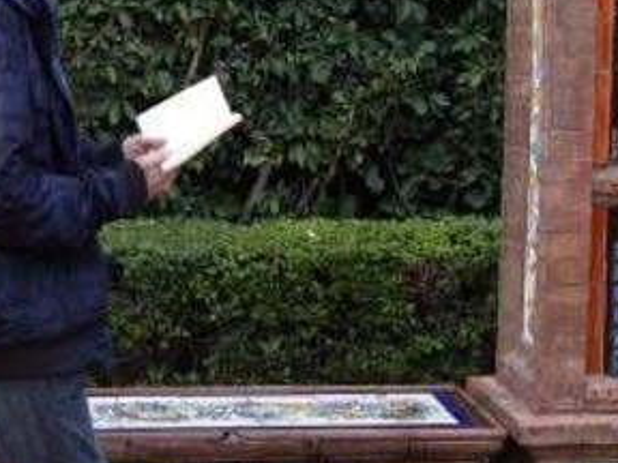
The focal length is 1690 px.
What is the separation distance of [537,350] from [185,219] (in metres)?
1.75

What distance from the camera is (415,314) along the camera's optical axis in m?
5.38

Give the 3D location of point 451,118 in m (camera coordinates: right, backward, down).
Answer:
(0.51, -6.28, -0.41)

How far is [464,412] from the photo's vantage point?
15.4 ft

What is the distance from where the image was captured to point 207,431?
4.38 metres

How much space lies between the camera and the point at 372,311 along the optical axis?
209 inches

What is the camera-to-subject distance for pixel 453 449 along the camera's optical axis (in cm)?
445

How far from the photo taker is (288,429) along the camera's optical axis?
4.43 m

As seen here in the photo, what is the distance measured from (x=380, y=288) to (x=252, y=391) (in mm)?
641

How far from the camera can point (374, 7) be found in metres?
6.26

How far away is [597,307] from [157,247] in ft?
4.48

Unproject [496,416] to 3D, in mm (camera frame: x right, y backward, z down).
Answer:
(497, -4682, 499)

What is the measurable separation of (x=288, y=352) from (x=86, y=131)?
1.29 m

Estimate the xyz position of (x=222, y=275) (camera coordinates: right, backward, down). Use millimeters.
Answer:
(-264, -5162, 134)

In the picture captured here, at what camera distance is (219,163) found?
6.20 m

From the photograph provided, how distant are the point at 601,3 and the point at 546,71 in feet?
0.71

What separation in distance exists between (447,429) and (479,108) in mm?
1963

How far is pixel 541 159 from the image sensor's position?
449cm
